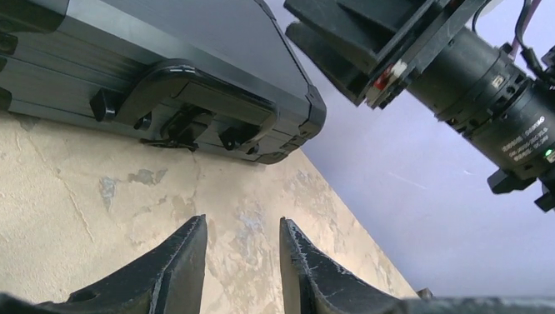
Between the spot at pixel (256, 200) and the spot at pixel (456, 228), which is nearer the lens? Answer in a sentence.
The nearer to the camera, of the spot at pixel (456, 228) and the spot at pixel (256, 200), is the spot at pixel (256, 200).
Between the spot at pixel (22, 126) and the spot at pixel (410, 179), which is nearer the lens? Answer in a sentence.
The nearer to the camera, of the spot at pixel (410, 179) and the spot at pixel (22, 126), is the spot at pixel (22, 126).
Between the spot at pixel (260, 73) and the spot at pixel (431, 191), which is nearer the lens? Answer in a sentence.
The nearer to the camera, of the spot at pixel (431, 191) and the spot at pixel (260, 73), is the spot at pixel (260, 73).
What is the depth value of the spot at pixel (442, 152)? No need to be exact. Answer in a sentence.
From the viewpoint of this photo, the spot at pixel (442, 152) is 53 cm away.
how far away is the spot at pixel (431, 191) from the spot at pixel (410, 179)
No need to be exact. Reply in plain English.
Straight-line distance, the spot at pixel (410, 179) to the spot at pixel (431, 191): 4 cm.
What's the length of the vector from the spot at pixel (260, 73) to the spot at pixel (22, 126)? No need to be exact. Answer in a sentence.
The 3D distance between the spot at pixel (260, 73) and the spot at pixel (22, 126) comes to 18 cm.
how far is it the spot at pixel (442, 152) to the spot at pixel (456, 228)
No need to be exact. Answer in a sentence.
The distance of the spot at pixel (442, 152) from the spot at pixel (456, 228) is about 13 cm.
